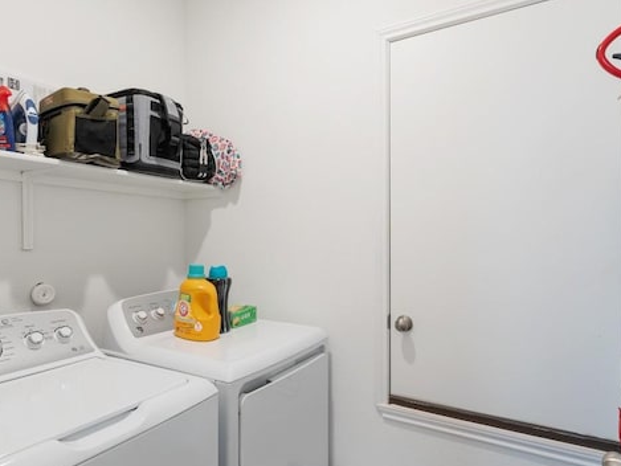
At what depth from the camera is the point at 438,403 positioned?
1558 mm

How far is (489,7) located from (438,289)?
106 cm

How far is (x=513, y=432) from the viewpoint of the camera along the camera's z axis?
1.41 m

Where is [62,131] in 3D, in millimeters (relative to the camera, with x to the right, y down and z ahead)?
(-862, -352, 1303)

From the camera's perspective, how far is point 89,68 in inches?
67.5

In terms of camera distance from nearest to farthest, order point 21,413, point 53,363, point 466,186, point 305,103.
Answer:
1. point 21,413
2. point 53,363
3. point 466,186
4. point 305,103

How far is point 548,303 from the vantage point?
138 cm

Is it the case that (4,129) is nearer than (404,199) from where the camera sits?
Yes

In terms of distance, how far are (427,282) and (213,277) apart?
2.87 ft

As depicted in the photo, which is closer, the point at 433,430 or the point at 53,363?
the point at 53,363

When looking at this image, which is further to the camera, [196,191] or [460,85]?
[196,191]

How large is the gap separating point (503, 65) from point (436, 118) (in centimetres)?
28

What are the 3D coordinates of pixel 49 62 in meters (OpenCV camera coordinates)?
(-1.09, -0.71, 1.56)

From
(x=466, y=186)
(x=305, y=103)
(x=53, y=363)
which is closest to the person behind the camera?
(x=53, y=363)

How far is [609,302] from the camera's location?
4.27 ft

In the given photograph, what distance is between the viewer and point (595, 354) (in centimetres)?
132

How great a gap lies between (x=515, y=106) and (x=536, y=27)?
272 mm

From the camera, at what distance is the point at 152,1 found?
2.03m

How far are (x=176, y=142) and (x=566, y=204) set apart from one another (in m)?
1.50

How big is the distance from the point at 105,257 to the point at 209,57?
3.98ft

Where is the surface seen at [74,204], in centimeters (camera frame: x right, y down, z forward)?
(-104, -13, 165)

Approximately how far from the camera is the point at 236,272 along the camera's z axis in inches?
79.3

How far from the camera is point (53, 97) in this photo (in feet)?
4.41
